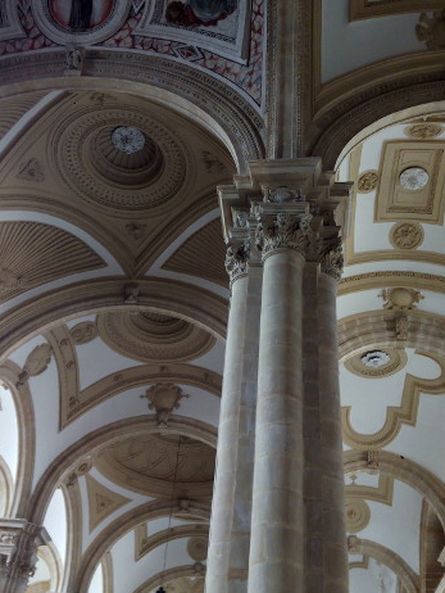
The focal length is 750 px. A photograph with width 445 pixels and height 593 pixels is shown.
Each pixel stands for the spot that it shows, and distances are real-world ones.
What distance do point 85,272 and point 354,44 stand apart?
6114mm

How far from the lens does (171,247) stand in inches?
499

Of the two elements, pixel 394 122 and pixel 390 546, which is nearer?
pixel 394 122

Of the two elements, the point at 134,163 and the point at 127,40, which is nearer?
the point at 127,40

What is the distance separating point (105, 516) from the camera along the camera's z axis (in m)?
18.7

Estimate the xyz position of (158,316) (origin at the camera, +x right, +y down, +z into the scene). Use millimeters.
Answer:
(-1264, 391, 14799)

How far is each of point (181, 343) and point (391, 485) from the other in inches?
243

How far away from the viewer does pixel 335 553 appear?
5.57 m

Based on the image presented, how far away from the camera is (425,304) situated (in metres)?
12.3

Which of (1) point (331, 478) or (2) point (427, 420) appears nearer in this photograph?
(1) point (331, 478)

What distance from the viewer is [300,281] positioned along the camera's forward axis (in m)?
6.90

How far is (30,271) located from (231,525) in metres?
8.05

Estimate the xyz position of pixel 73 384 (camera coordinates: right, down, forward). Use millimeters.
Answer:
(-3015, 1779, 15251)

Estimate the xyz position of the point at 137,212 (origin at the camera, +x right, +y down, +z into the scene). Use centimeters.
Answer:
(-142, -141, 1256)

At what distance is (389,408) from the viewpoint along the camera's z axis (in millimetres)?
15044

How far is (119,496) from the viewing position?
18.9 m

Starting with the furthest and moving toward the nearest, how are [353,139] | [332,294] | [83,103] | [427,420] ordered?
[427,420]
[83,103]
[353,139]
[332,294]

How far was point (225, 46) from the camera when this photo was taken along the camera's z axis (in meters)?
9.43

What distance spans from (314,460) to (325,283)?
186 cm

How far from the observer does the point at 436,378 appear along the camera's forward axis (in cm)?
1423

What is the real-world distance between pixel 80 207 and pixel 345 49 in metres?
5.33

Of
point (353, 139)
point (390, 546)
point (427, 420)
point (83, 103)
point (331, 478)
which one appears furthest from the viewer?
point (390, 546)

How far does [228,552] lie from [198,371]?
9842 mm
